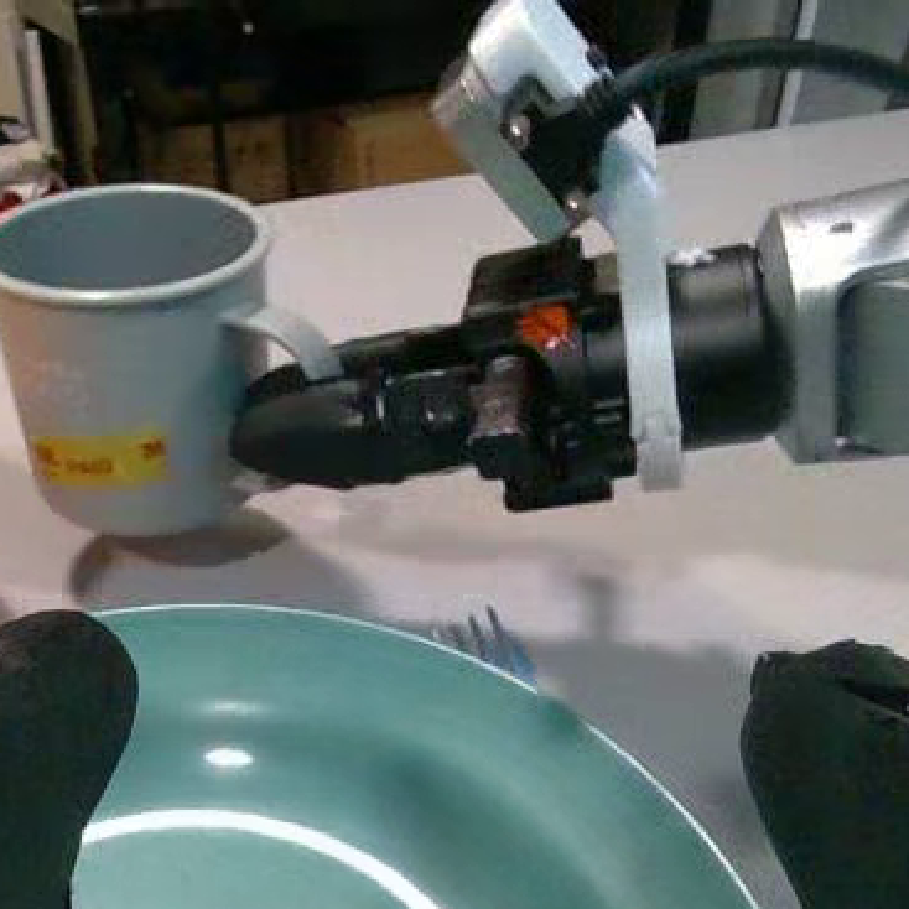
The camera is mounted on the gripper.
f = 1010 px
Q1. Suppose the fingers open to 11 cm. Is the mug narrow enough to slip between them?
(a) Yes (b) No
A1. (a)

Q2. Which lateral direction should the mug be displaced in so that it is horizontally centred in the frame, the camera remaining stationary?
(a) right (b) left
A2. (a)

